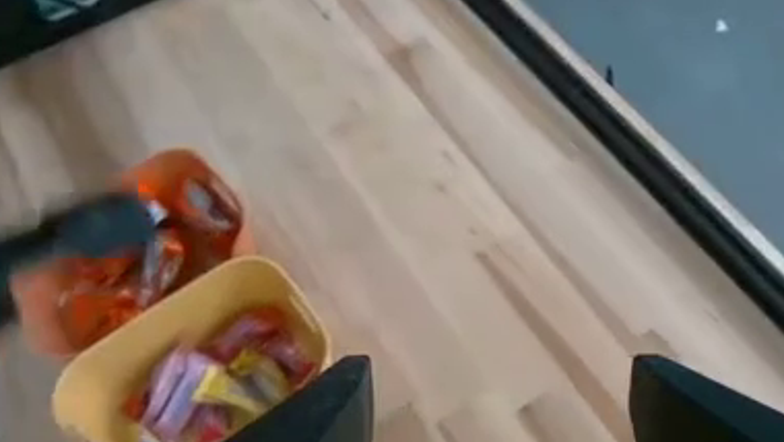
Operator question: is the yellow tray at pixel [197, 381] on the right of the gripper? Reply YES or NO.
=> NO.
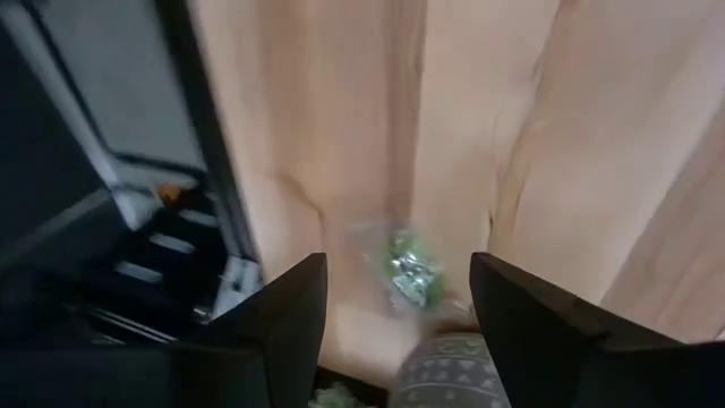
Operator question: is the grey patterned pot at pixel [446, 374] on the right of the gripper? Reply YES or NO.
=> YES.
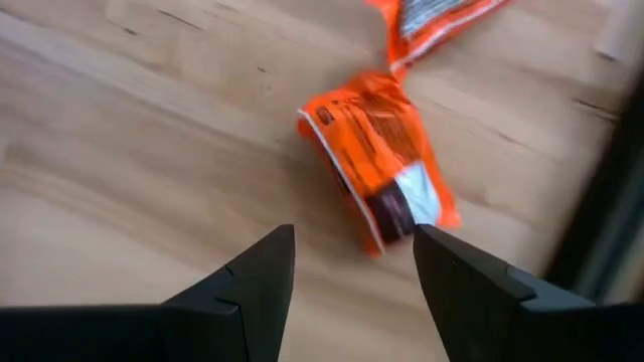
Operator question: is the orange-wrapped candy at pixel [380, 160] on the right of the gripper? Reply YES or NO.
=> YES.
